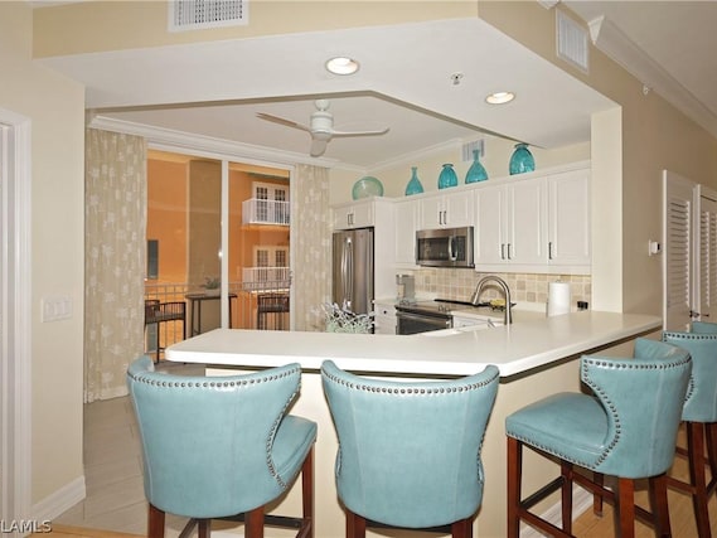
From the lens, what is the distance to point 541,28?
199 centimetres

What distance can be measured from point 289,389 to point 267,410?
0.27 ft

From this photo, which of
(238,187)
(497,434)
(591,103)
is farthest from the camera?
(238,187)

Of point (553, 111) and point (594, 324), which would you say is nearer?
point (594, 324)

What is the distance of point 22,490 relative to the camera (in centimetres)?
203

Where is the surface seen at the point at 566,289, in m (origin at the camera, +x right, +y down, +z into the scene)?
(1.53, 0.15, 2.89)

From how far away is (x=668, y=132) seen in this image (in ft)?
10.3

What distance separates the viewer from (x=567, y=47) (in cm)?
214

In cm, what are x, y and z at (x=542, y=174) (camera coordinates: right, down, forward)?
(154, -79, 331)

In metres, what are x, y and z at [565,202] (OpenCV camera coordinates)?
(1.66, -0.54, 3.16)

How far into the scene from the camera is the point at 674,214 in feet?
10.3

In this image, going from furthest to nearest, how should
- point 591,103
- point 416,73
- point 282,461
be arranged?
point 591,103
point 416,73
point 282,461

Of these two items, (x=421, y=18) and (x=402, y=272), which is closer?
(x=421, y=18)

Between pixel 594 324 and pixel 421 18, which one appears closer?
pixel 421 18

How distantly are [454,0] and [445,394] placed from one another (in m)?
1.59

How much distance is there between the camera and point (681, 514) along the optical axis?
215 centimetres

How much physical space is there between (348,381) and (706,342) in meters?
1.80

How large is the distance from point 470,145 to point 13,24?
3729 mm

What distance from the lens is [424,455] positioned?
1132 millimetres

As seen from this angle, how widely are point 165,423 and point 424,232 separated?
3.65 metres

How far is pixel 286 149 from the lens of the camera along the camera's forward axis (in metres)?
4.73

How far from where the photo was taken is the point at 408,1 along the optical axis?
1688 millimetres

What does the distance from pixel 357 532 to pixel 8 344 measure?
1941 millimetres
